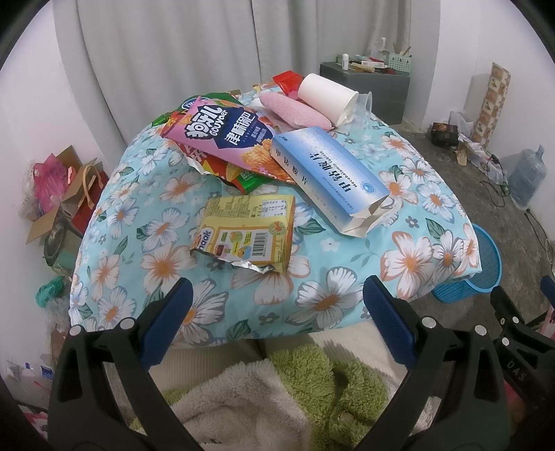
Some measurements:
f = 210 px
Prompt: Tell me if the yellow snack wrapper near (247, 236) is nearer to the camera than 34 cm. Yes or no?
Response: Yes.

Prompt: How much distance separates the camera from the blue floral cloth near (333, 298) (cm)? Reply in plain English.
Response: Close to 15.4 cm.

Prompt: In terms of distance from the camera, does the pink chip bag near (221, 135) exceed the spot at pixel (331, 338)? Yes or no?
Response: Yes.

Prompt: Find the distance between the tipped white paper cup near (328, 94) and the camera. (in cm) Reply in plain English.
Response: 26.1 cm or so.

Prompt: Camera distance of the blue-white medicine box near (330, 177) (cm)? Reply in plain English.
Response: About 18.8 cm.

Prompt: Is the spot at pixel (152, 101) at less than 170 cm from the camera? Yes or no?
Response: Yes.

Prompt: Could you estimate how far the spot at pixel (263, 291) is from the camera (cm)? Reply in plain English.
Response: About 16.1 cm.

